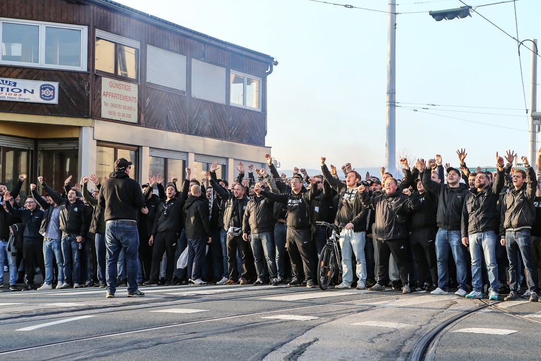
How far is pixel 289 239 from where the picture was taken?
43.4ft

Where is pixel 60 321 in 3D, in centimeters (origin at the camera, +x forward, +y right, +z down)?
(778, -246, 166)

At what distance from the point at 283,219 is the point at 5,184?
10.8 m

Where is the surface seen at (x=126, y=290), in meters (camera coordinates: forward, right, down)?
(12.32, -2.68, 2.04)

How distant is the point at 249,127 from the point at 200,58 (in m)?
3.57

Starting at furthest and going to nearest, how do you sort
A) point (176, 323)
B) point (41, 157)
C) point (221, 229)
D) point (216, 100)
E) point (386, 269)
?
point (216, 100)
point (41, 157)
point (221, 229)
point (386, 269)
point (176, 323)

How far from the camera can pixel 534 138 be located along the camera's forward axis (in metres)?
24.8

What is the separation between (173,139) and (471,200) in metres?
14.3

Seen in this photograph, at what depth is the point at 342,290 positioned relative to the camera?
12.1 metres

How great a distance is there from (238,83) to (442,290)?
16.6m

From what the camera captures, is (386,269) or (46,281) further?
(46,281)

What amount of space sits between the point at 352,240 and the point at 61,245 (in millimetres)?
6498

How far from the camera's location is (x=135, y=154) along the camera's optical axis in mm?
22703

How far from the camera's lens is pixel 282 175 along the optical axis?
1535 cm

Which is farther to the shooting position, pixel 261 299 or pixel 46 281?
pixel 46 281

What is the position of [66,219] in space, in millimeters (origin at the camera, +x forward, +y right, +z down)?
(14500, -4466, 860)

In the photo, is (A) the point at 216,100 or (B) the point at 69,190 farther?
(A) the point at 216,100

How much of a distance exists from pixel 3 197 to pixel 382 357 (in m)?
12.0

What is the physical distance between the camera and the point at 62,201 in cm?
1473

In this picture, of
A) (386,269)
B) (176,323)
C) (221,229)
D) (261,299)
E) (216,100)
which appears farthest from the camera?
(216,100)

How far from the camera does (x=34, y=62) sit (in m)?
20.3

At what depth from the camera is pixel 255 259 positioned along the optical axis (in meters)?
13.7

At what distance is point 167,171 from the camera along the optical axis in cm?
2381
